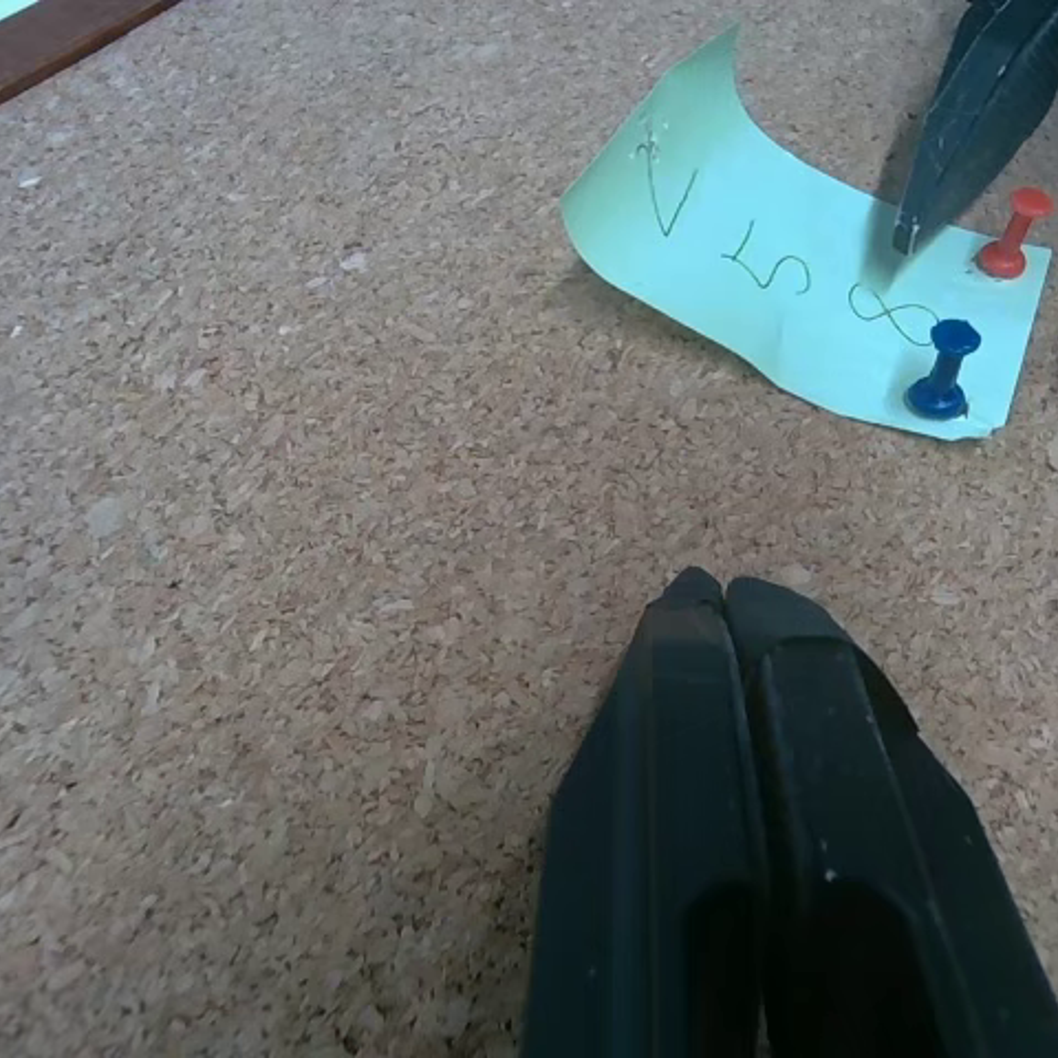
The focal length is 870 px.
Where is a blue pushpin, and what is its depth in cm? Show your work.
Pixel: (933, 395)
Endpoints: (933, 416), (952, 321)
Span in pixels = sqrt((952 - 933)^2 + (416 - 321)^2) = 97 px
Real span: about 1.4 cm
Distance = focal length * real span / span in pixels = 870 * 1.4 / 97 = 12.6 cm
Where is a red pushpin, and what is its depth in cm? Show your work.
Pixel: (1001, 258)
Endpoints: (994, 277), (1037, 190)
Span in pixels = sqrt((1037 - 994)^2 + (277 - 190)^2) = 97 px
Real span: about 1.5 cm
Distance = focal length * real span / span in pixels = 870 * 1.5 / 97 = 13.5 cm
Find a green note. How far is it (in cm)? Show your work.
Pixel: (693, 210)
Endpoints: (624, 123), (1011, 395)
Span in pixels = sqrt((1011 - 624)^2 + (395 - 123)^2) = 473 px
Real span: about 7.3 cm
Distance = focal length * real span / span in pixels = 870 * 7.3 / 473 = 13.4 cm
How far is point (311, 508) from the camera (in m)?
0.113
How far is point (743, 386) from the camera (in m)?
0.130
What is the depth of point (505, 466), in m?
0.118
